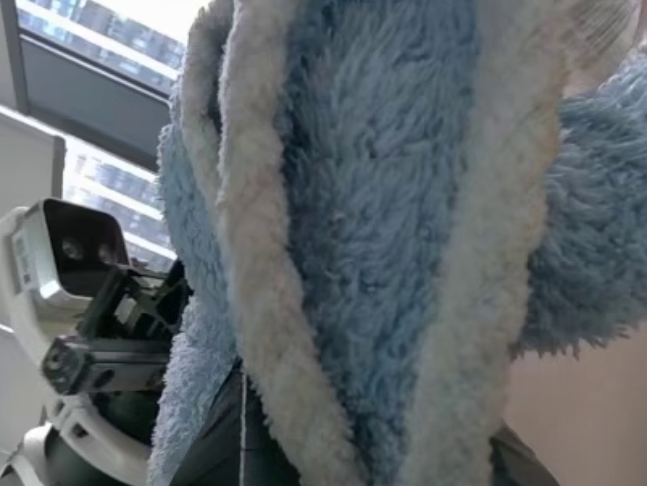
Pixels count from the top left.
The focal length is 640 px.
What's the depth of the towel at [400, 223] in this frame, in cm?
~6.5cm

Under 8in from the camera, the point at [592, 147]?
yes

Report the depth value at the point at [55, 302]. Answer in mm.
~202mm

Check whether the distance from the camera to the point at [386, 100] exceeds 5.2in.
no

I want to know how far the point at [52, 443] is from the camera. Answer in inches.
~8.1in

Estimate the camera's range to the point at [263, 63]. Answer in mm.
~67mm

